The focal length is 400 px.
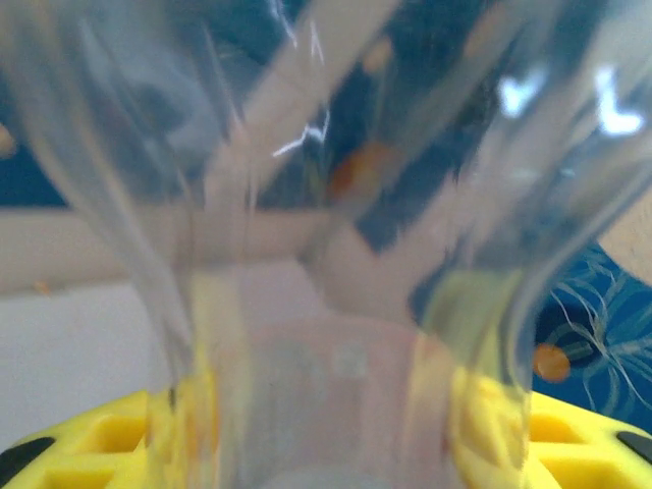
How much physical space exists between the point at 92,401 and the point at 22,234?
198mm

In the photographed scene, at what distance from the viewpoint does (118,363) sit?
49.1cm

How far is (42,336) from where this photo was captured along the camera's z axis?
0.46 meters

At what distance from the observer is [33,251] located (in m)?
0.45

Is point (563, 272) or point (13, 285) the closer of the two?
point (13, 285)

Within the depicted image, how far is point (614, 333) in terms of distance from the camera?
2.041 ft

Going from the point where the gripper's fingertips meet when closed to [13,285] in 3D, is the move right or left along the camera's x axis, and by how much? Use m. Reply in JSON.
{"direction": "left", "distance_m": 0.376}

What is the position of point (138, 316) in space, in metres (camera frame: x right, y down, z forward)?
(-0.261, 0.100, 0.551)

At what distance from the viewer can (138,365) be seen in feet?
1.65

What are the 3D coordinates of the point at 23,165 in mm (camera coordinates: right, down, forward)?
(-280, -72, 366)

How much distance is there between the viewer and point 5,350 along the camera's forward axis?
1.399 feet

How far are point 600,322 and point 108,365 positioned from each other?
0.72 metres

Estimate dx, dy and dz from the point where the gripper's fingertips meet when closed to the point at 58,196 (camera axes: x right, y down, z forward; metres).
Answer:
(-0.283, -0.085, 0.322)

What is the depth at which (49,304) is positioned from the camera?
0.49 meters

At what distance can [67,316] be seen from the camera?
19.31 inches

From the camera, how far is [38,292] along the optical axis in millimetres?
491

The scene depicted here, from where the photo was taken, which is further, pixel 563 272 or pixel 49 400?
pixel 563 272

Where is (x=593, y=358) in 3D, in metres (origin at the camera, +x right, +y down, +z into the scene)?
(0.431, 0.184, 0.640)

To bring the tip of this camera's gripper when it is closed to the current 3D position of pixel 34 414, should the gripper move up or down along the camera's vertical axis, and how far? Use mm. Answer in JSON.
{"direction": "down", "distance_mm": 139}

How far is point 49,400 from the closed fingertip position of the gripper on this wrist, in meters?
0.46

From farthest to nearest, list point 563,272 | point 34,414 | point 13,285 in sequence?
point 563,272 → point 13,285 → point 34,414

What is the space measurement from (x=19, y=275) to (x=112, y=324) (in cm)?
11.9

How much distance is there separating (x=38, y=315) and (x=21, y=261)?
0.221ft

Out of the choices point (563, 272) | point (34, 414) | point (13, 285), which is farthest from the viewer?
point (563, 272)

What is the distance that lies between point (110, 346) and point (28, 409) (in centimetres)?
10.7

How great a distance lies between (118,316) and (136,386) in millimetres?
103
